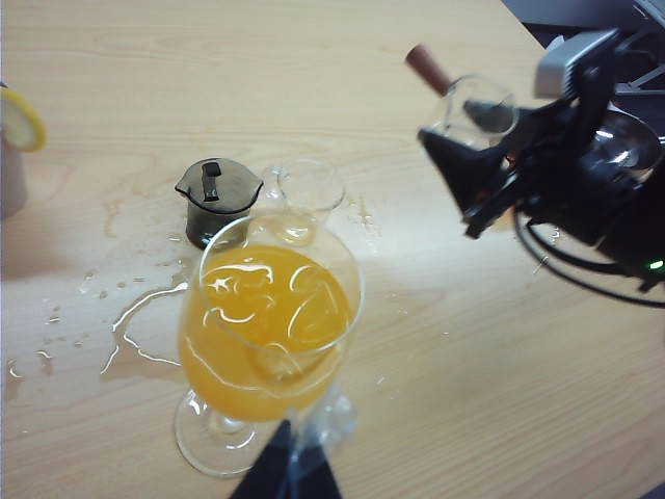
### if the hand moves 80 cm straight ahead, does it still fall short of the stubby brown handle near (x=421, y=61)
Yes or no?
No

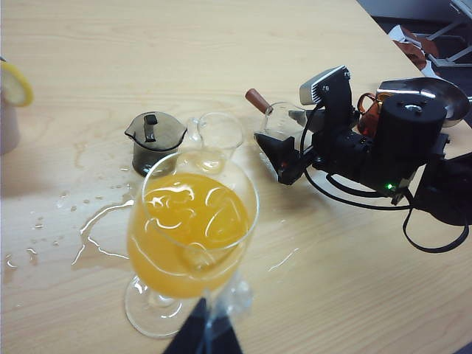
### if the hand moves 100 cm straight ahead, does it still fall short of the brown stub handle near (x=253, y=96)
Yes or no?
No

